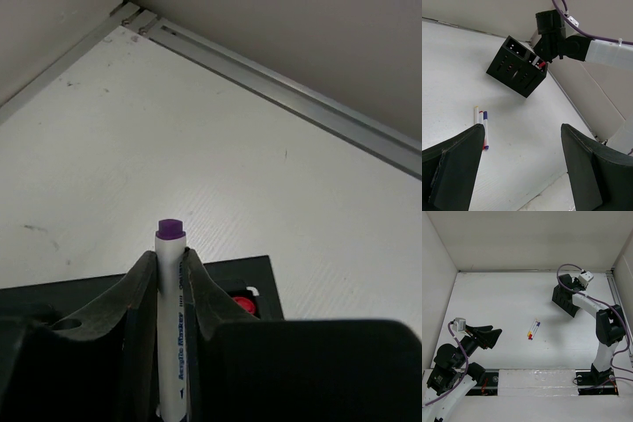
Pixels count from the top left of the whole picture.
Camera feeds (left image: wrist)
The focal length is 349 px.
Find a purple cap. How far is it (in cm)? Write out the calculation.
Pixel: (169, 236)
Edge pixels: (158, 229), (183, 229)
Span in pixels = 183 - 158 = 25 px
Real span ~ 1.0 cm
Depth = focal length * real span / span in pixels = 349 * 1.0 / 25 = 14.0 cm
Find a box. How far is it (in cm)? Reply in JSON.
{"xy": [230, 270], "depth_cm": 18.2}
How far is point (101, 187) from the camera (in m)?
0.346
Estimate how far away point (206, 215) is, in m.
0.332
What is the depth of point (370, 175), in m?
0.350
